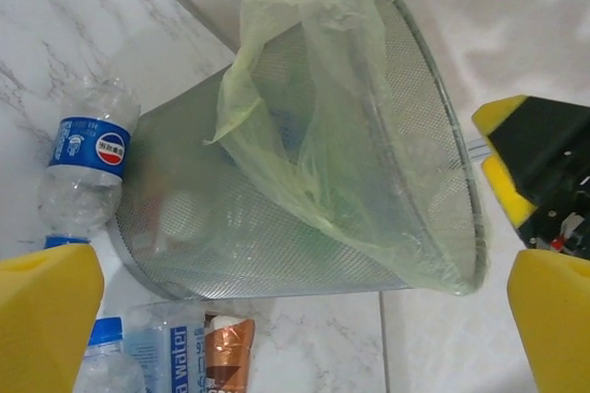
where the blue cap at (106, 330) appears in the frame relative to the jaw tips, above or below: below
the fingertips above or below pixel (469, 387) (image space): above
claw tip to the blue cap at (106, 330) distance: 29cm
